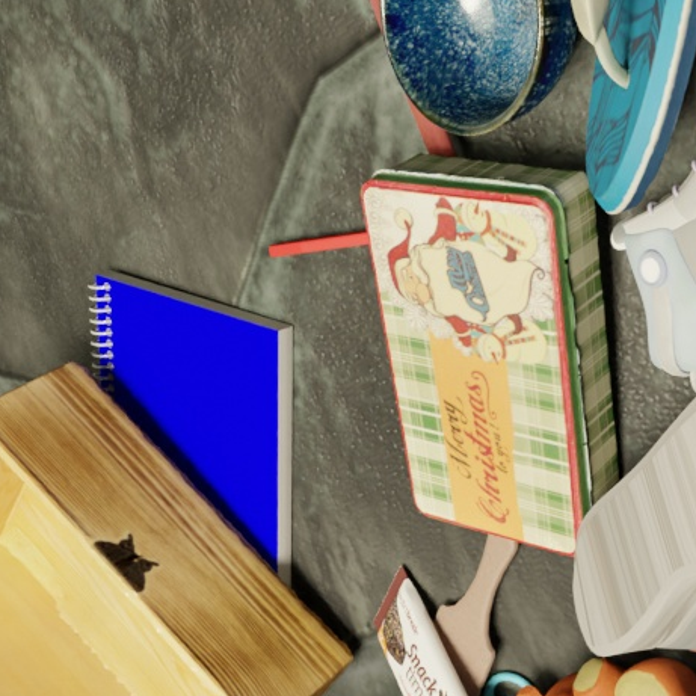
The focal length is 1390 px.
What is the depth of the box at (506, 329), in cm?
71.5
